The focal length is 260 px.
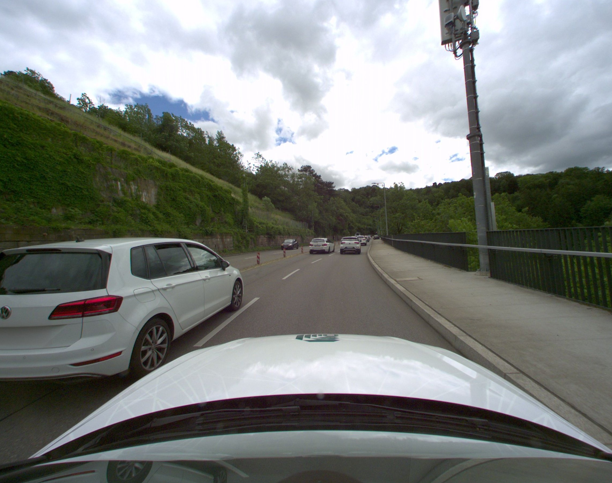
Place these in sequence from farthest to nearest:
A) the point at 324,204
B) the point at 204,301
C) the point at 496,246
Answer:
the point at 324,204
the point at 496,246
the point at 204,301

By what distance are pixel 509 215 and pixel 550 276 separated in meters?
29.6

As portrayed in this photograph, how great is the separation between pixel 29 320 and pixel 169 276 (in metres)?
1.48

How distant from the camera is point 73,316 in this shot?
214cm

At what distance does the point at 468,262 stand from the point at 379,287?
129 inches

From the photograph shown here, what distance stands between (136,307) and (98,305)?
423 mm

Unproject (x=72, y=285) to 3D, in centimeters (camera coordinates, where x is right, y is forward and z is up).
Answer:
(-194, 224, -36)

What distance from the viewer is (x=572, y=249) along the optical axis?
4353 mm

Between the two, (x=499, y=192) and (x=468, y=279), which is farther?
(x=499, y=192)

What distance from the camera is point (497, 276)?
682 cm

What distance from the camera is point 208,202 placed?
25920 millimetres

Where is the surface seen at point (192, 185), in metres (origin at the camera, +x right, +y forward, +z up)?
(-10.25, 23.68, 5.00)

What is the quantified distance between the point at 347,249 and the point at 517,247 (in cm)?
1642

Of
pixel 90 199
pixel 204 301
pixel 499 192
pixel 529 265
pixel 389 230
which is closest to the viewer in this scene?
pixel 204 301

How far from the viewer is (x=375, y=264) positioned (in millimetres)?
12338

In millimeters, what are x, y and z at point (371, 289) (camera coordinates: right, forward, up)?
(1878, 7493, -1352)

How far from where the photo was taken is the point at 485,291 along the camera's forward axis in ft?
18.2

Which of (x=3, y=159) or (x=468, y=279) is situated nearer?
(x=468, y=279)

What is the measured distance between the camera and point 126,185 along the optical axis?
16.9 m

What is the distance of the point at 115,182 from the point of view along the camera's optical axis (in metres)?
16.1

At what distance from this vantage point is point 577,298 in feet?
14.7

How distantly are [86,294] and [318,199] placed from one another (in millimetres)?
67468

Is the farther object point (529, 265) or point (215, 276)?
point (529, 265)
